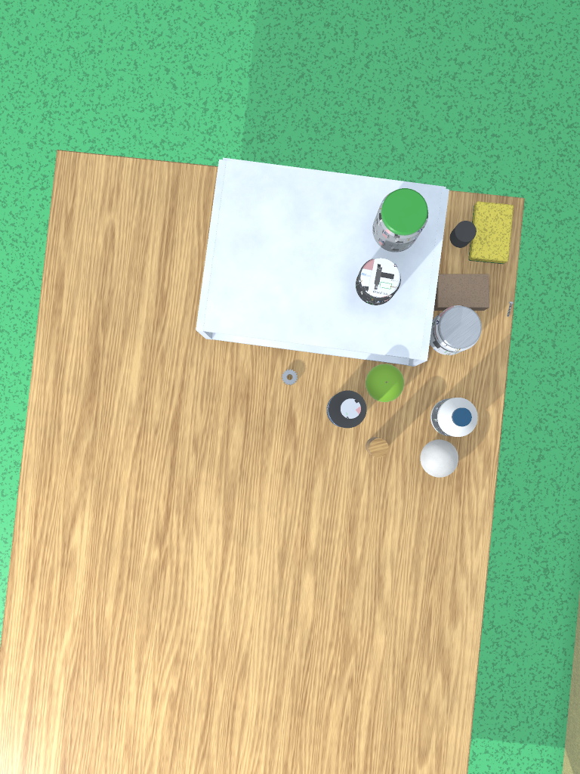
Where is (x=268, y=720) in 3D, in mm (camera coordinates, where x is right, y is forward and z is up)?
(-37, 1714, -570)

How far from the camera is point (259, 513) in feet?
5.661

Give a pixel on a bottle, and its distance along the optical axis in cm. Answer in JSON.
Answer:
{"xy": [347, 409], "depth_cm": 149.9}

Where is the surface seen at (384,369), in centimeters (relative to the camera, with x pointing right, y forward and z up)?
(15.9, 167.8, 2.8)

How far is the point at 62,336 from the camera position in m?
1.738

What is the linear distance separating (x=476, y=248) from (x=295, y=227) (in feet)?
1.114

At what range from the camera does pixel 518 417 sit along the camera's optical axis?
2.388m

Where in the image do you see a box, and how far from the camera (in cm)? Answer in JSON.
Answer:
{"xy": [462, 291], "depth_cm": 168.5}

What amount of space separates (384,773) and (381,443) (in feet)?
1.874

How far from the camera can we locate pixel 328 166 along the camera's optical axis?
241.1cm

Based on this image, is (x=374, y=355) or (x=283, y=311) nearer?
(x=283, y=311)

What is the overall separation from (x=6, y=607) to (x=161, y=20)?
1456 mm

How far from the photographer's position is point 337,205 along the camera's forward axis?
156.8 centimetres

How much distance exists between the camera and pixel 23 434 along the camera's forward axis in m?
2.396

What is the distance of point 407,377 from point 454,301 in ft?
0.507

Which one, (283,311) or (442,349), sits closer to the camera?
(283,311)

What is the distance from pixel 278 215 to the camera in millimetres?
1568

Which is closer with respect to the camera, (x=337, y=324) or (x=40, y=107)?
(x=337, y=324)

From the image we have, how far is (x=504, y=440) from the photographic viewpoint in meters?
2.387
